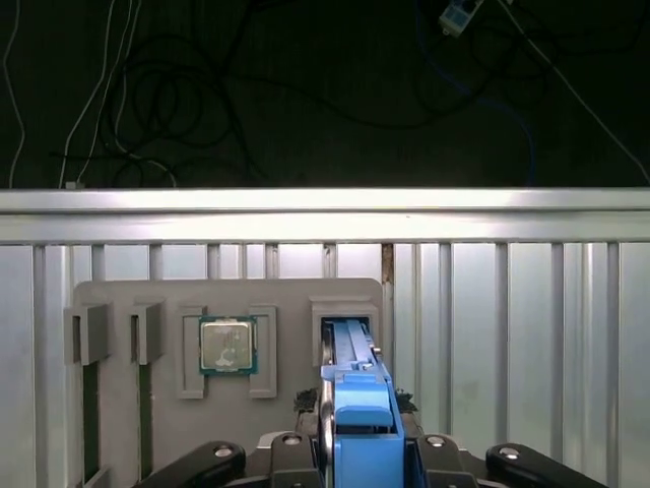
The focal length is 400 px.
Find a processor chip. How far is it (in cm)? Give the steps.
Position in the image: (226, 338)
Endpoints: (227, 317), (227, 373)
Apparent size = 373 - 317 = 56 px
Actual size ≈ 3.6 cm
Depth = focal length × actual size / apparent size = 400 × 3.6 / 56 = 25.7 cm
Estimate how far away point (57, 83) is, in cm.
110.7
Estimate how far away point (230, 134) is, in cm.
110.4
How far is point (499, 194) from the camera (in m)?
0.278
